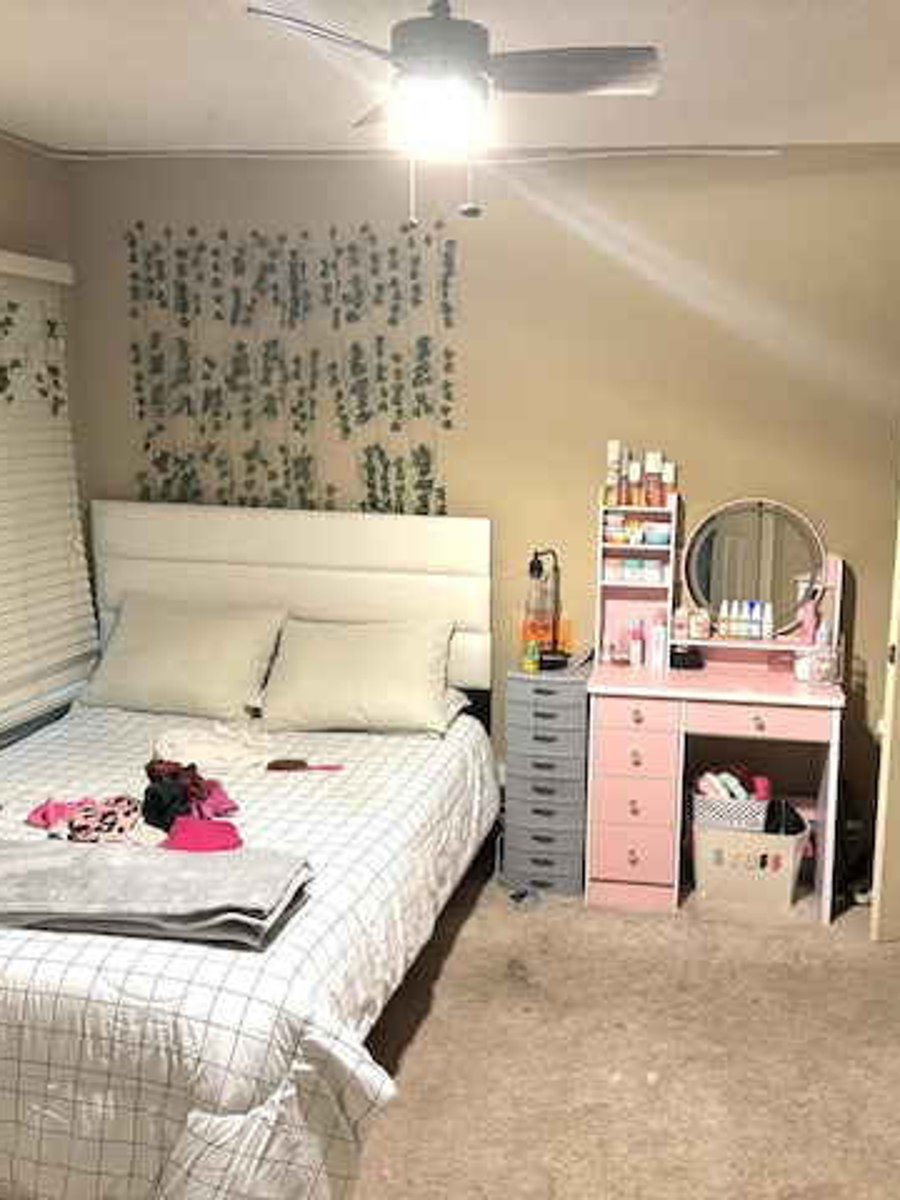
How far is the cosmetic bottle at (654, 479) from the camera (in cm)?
379.9
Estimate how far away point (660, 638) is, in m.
3.789
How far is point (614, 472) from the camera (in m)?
3.781
